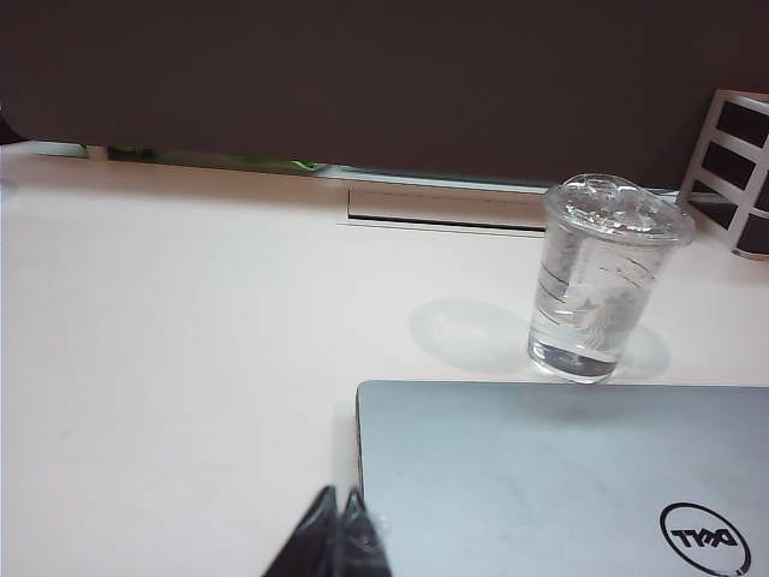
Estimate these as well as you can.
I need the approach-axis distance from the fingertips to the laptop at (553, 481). roughly 132 millimetres
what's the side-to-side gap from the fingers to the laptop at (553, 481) right: 88 millimetres
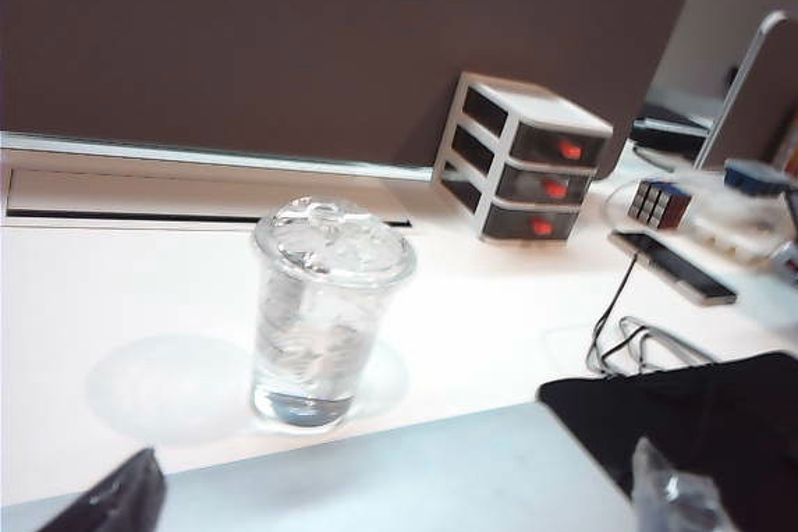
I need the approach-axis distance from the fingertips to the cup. roughly 211 millimetres
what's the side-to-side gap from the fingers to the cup left: 64 millimetres
